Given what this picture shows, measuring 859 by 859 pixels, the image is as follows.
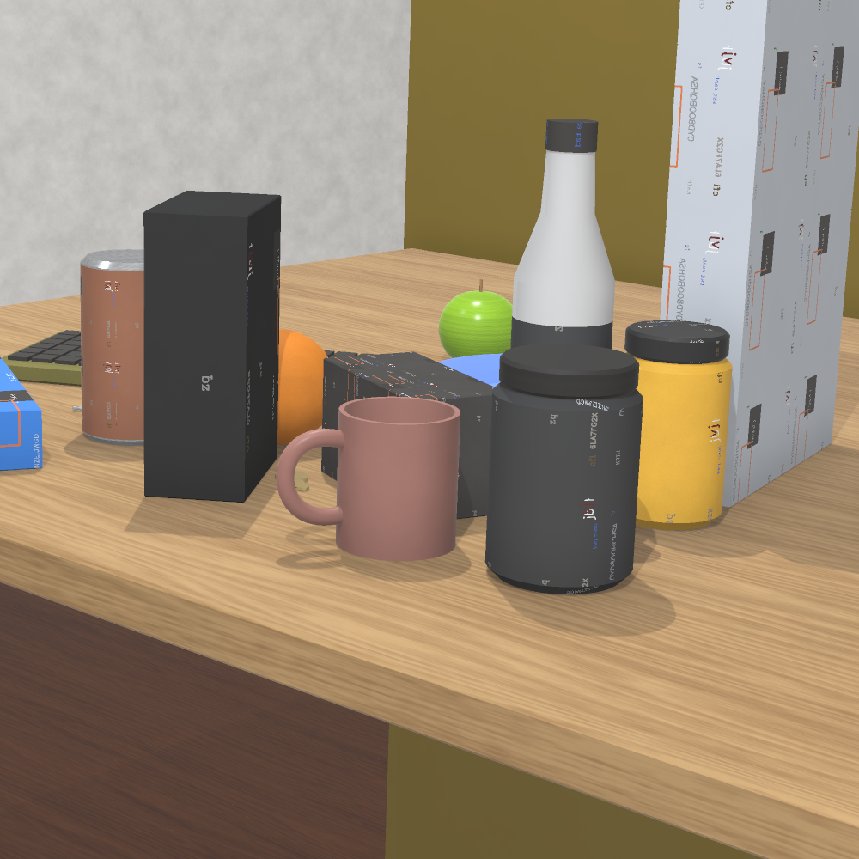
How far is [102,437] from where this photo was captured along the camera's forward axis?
50.17 inches

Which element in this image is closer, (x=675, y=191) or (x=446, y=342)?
(x=675, y=191)

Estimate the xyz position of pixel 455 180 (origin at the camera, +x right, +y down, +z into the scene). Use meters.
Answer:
(0.029, -0.273, 2.120)

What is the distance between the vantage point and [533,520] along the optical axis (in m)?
1.00

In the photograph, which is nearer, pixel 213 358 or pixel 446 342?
pixel 213 358

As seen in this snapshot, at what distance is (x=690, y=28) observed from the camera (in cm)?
113.2

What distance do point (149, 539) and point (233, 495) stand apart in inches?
3.51

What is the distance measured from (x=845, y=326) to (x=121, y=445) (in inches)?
31.04

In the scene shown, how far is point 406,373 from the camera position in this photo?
1.17m

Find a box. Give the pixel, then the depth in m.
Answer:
(210, 344), 1.133 m

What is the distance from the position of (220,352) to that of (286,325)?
0.57 meters

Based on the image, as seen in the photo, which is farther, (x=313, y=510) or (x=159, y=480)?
(x=159, y=480)

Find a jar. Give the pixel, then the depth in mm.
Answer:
(563, 468), 985 mm

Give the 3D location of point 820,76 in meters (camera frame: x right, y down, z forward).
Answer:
(0.245, -0.221, 1.209)

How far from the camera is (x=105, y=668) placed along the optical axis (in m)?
3.31

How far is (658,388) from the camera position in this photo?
110.5 cm

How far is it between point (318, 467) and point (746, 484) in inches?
10.67

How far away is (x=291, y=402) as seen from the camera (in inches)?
49.33

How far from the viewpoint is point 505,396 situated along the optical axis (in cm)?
99.9
